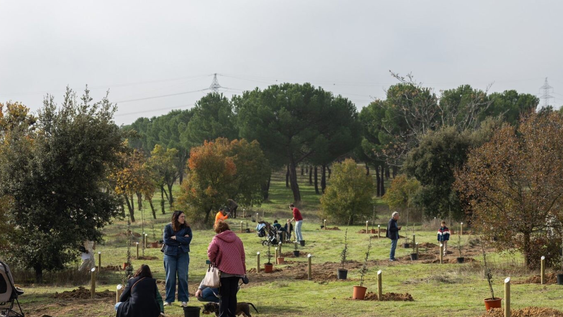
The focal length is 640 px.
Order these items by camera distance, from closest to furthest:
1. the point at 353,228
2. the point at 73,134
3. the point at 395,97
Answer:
1. the point at 73,134
2. the point at 353,228
3. the point at 395,97

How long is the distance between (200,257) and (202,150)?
72.6ft

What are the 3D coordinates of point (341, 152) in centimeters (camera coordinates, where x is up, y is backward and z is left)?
(65, -6517, -608)

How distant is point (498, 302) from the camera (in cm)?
1094

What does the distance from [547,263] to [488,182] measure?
9.01 ft

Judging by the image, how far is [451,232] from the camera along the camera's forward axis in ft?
118

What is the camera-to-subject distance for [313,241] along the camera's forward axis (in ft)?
101

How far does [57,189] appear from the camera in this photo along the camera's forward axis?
19.5m

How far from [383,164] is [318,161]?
28.1ft

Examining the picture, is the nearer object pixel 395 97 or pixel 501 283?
pixel 501 283

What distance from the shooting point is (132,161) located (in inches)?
1939

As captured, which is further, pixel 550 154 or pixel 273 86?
pixel 273 86

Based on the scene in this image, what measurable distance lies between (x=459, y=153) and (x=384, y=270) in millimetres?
23562

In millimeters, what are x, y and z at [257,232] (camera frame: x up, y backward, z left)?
(-4088, -35352, 1347)

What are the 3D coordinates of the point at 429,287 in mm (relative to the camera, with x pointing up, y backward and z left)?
(-3079, -15278, -3540)

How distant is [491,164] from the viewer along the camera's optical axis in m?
19.1

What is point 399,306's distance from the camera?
12210mm

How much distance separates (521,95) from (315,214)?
30.5m

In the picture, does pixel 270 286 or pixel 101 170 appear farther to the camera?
pixel 101 170

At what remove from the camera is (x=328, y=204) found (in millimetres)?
46248

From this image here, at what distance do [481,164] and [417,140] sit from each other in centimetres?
3570

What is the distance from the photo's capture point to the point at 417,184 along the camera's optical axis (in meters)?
49.0

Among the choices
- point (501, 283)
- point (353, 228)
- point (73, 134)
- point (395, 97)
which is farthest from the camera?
point (395, 97)
